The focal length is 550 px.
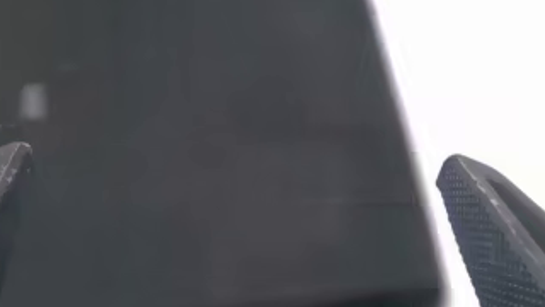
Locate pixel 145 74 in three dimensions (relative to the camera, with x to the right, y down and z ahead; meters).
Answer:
(-0.104, -0.064, 0.446)

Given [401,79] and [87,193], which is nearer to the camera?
[87,193]

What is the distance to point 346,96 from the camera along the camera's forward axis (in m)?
0.47

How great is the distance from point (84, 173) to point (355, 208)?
0.21 m

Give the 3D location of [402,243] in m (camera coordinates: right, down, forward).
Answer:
(0.095, 0.067, 0.427)

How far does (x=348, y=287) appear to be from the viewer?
0.41 m

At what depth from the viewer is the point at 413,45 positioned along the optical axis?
1.617 ft

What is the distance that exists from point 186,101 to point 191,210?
91 mm

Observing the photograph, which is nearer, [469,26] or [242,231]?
[242,231]

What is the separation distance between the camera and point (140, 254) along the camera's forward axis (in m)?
0.39

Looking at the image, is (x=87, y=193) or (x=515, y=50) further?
(x=515, y=50)

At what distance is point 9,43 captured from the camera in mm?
437

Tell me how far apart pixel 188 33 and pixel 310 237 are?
198 mm

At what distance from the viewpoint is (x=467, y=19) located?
48.5 cm

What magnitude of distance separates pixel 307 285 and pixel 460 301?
0.370 ft

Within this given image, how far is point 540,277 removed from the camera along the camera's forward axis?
3.75 inches

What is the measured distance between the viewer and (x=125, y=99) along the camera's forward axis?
1.424 feet

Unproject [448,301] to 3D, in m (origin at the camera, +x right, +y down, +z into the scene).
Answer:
(0.127, 0.108, 0.420)

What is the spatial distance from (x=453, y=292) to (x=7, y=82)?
1.239ft

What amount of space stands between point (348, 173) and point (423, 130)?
75 millimetres

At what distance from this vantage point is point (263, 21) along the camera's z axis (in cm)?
48.6
